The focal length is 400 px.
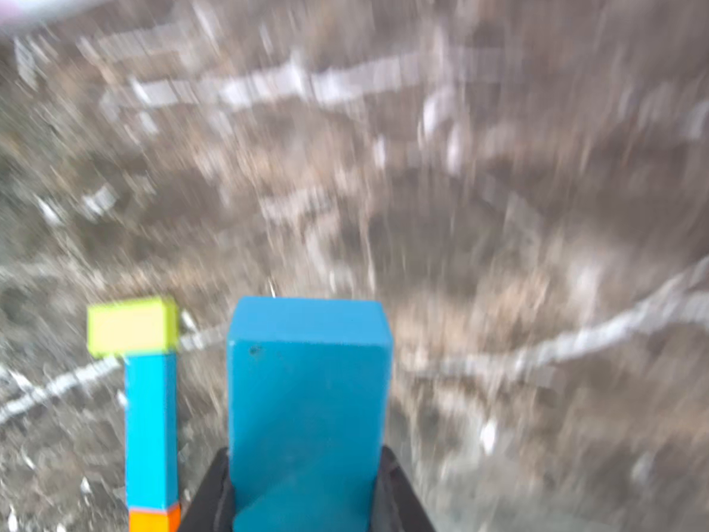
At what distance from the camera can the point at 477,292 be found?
0.240 meters

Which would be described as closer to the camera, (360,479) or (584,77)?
(360,479)

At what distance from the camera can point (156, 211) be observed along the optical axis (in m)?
0.280

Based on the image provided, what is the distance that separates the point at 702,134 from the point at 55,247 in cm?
42.5

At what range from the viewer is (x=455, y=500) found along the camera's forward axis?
23.4cm

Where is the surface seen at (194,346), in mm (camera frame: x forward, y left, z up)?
(266, 111, -51)

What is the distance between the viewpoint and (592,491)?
22.4 cm

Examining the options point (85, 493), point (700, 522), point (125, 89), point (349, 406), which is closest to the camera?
point (349, 406)

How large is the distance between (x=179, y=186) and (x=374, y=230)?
0.146 meters

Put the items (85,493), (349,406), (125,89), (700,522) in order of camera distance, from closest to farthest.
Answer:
(349,406) → (700,522) → (85,493) → (125,89)

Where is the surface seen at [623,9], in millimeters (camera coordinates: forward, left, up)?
(240, -149, 135)

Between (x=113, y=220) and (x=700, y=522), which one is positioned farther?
(x=113, y=220)

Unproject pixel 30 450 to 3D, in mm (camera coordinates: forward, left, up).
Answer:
(282, 247, -131)

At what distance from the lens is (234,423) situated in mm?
77

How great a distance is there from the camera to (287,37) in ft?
0.897

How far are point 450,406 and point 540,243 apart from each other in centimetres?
9.7

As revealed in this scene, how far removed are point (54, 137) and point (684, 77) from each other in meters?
0.432

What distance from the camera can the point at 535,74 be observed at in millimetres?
245

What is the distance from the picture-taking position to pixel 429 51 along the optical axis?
0.256 metres

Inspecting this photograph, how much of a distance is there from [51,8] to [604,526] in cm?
52.6

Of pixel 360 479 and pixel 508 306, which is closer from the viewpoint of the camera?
pixel 360 479

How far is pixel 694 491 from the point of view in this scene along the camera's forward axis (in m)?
0.218

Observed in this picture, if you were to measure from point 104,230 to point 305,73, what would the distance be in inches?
7.44
